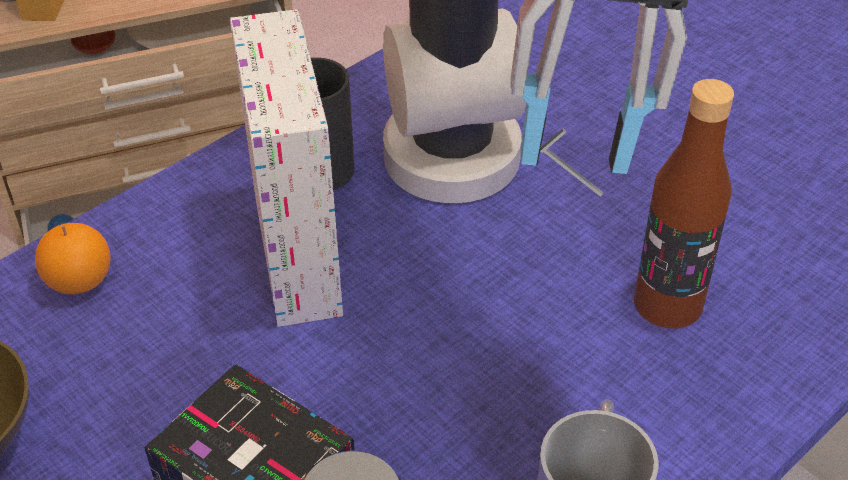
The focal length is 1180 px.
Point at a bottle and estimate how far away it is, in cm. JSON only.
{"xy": [687, 214], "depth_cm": 91.5}
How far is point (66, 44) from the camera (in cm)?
215.9
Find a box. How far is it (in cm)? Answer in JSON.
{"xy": [289, 165], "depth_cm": 88.8}
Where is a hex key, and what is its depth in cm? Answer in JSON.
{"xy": [545, 149], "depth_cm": 76.7}
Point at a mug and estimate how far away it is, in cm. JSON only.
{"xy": [597, 448], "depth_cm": 83.8}
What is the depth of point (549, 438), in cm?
79.8
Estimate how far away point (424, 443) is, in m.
0.926
